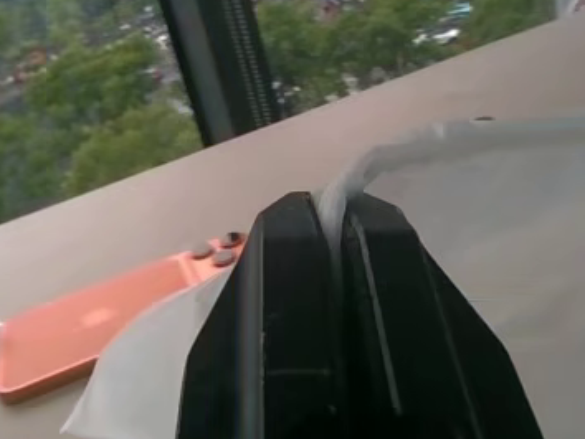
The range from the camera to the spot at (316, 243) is 8 cm.
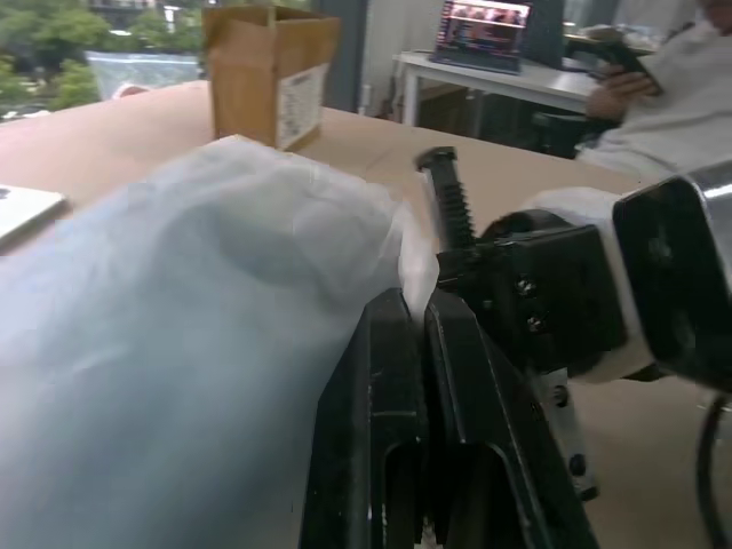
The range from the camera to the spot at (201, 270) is 9 cm.
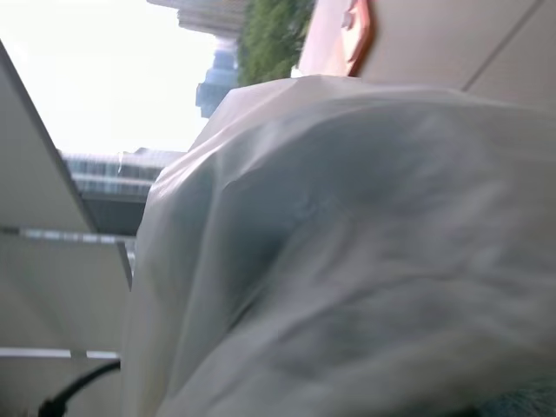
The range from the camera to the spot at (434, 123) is 12 cm.
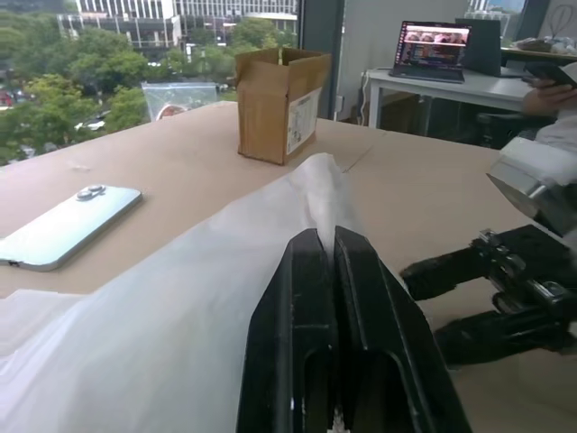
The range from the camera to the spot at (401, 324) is 6 cm.
